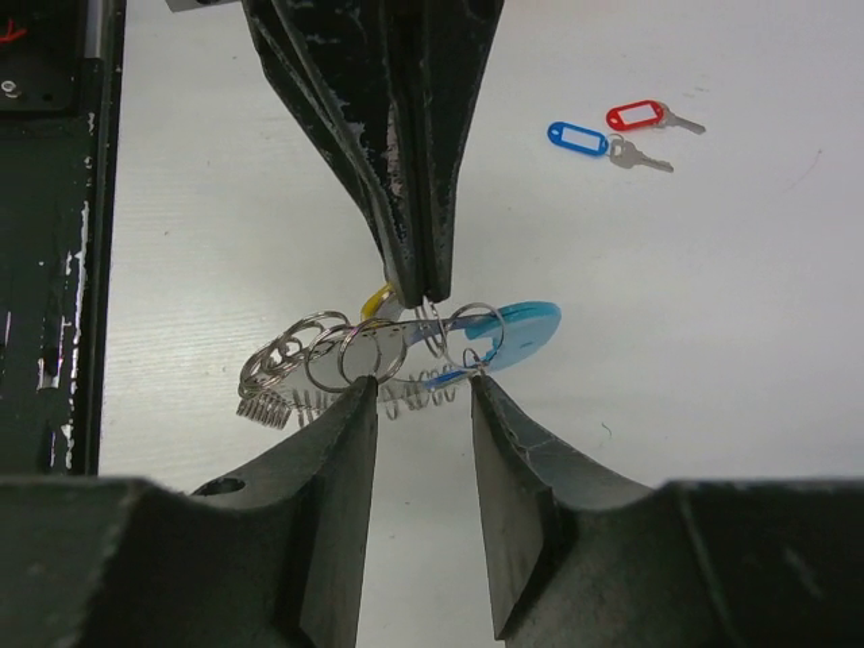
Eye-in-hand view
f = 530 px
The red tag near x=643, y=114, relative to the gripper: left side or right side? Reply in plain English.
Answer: The side of the gripper that the red tag near x=643, y=114 is on is the right.
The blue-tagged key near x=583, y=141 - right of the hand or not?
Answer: Yes
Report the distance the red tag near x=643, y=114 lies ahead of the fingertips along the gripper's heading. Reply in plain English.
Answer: Ignoring sideways offset, the red tag near x=643, y=114 is ahead of the fingertips along the approach axis by 31.6 centimeters.
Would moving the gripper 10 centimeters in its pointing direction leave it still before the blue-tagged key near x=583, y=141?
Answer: Yes
